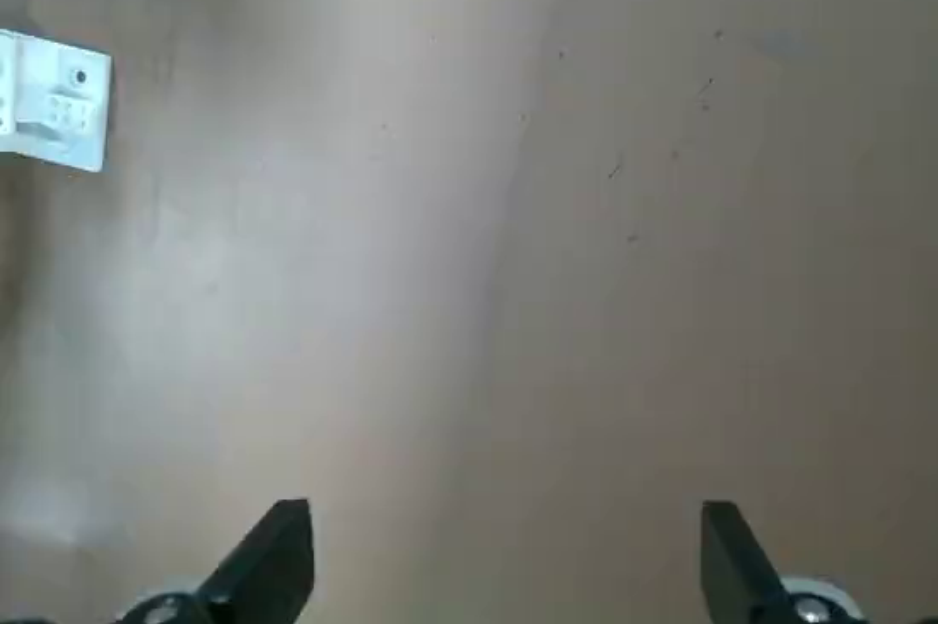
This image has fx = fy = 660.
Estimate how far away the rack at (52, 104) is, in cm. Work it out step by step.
Actual size ~ 10.1 cm
Opposite edges: (48, 161), (57, 40)
Size in pixels = sqrt((57 - 48)**2 + (161 - 40)**2) = 121 px
Distance = focal length * actual size / size in pixels = 660 * 10.1 / 121 = 55.1 cm
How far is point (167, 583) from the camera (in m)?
0.65
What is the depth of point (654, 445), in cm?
58.3
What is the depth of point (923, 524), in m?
0.58
